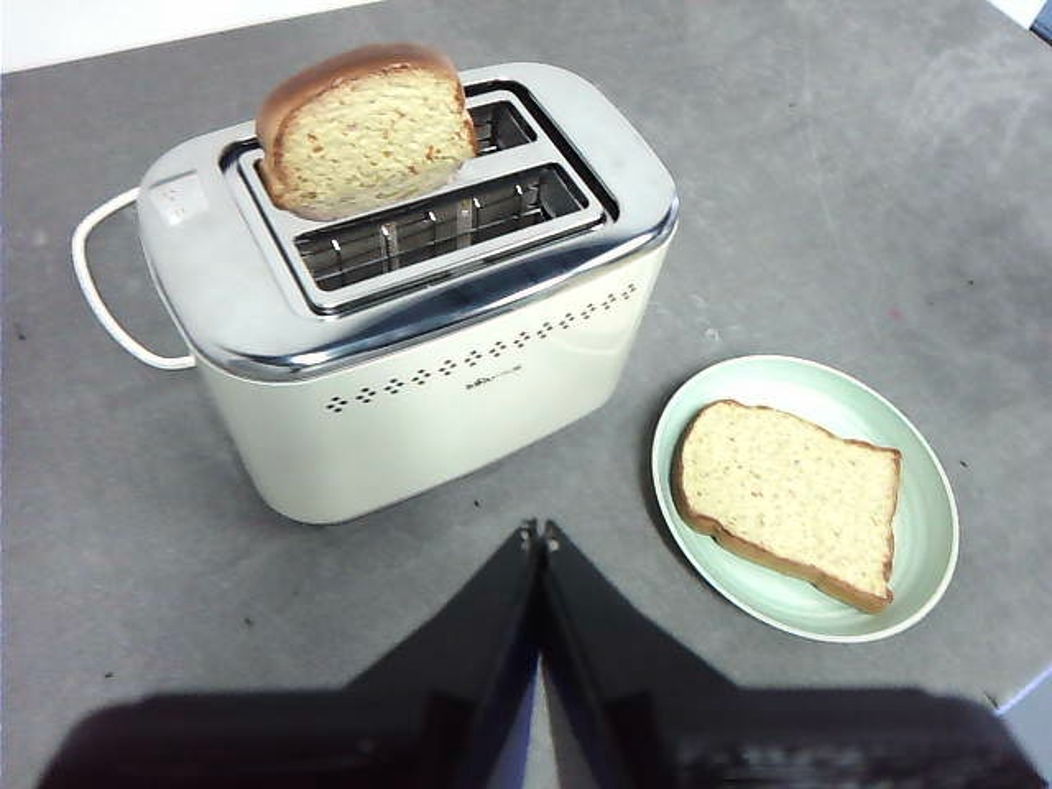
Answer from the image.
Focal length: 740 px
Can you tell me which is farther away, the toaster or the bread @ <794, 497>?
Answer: the bread
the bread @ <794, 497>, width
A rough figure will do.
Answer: 141 millimetres
